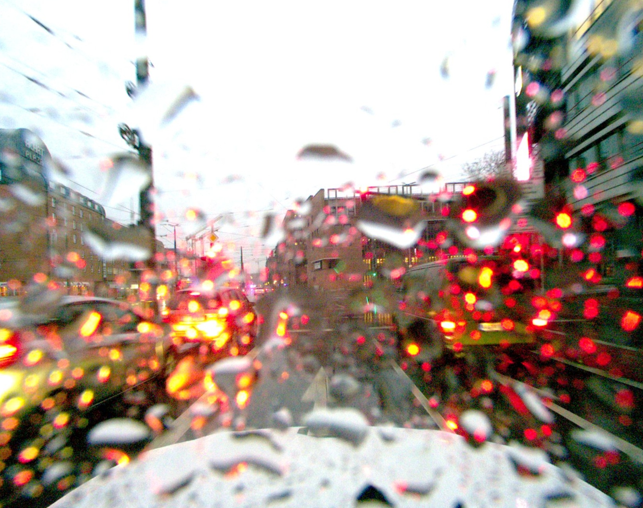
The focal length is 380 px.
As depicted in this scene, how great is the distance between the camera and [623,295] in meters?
18.7

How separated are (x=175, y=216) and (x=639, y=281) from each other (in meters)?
22.6

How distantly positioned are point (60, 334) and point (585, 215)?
74.8 feet

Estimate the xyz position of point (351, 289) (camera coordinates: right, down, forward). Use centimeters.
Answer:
(607, 704, 7486)

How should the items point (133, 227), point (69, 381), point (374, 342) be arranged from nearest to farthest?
1. point (69, 381)
2. point (374, 342)
3. point (133, 227)

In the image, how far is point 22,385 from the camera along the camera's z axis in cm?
310

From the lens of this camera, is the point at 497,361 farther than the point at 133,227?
No

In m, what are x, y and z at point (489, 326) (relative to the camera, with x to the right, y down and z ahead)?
(2.69, 1.15, 5.99)

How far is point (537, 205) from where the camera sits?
20.7 m

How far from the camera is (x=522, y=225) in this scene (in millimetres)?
20760

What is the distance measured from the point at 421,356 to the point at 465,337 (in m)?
0.75

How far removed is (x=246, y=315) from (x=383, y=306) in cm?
356

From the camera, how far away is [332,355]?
25.4 feet

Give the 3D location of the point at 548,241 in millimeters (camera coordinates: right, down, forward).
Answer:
(12189, -623, 20443)

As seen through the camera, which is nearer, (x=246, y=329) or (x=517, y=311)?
(x=517, y=311)

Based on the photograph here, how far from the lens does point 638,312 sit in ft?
43.7

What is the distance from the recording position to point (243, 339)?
27.7 ft

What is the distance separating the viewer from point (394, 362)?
23.0ft

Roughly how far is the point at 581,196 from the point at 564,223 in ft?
4.80

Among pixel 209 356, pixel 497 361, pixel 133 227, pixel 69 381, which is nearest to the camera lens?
pixel 69 381

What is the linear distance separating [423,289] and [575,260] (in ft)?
57.6

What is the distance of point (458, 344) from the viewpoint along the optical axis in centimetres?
600

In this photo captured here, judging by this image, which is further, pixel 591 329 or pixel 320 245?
pixel 320 245
